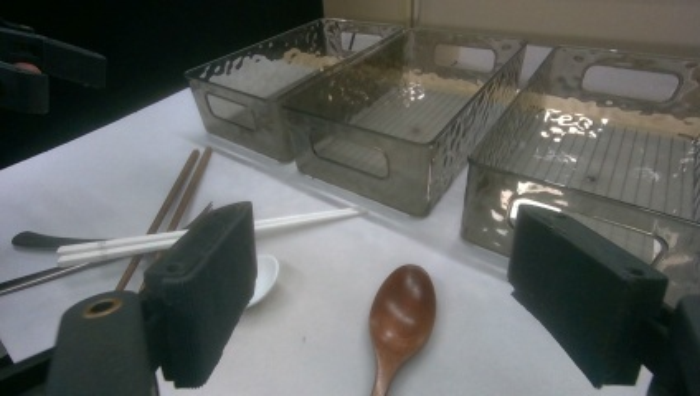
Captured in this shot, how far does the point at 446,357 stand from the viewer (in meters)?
0.220

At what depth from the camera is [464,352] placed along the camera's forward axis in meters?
0.221

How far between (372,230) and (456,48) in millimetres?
299

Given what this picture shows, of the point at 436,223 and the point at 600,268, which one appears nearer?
the point at 600,268

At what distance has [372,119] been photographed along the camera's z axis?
448 millimetres

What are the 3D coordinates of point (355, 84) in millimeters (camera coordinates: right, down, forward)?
(9, -140, 436)

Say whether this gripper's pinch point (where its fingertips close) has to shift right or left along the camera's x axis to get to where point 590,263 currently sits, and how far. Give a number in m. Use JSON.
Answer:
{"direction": "right", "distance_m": 0.039}

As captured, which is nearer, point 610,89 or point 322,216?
point 322,216

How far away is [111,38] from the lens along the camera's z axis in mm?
571

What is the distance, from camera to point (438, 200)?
32.0 centimetres

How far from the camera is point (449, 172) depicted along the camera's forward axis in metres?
0.323

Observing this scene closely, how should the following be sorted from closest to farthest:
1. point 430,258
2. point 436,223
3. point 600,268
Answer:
point 600,268 < point 430,258 < point 436,223

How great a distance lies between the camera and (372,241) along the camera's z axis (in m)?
0.297

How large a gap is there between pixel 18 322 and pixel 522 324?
363mm

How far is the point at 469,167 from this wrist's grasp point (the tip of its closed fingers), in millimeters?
155

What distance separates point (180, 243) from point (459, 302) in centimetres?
21.6

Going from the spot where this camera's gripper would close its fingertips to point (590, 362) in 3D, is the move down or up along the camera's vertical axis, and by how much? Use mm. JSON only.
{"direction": "down", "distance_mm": 25}

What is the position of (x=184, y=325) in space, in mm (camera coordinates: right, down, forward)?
(-28, 22, 62)

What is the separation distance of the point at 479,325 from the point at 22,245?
40.3 centimetres

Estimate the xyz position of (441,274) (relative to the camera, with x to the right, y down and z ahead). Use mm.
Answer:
(69, 56, 266)

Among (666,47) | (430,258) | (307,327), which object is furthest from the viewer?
(666,47)

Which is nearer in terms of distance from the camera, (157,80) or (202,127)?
(202,127)

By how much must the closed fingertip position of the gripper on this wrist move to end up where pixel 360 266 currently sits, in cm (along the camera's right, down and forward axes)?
(0.0, 4.3, 16.7)

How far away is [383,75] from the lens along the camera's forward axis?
475 mm

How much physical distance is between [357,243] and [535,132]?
24.6 cm

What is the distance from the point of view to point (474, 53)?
45.6 centimetres

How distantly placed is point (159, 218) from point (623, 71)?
49.6 cm
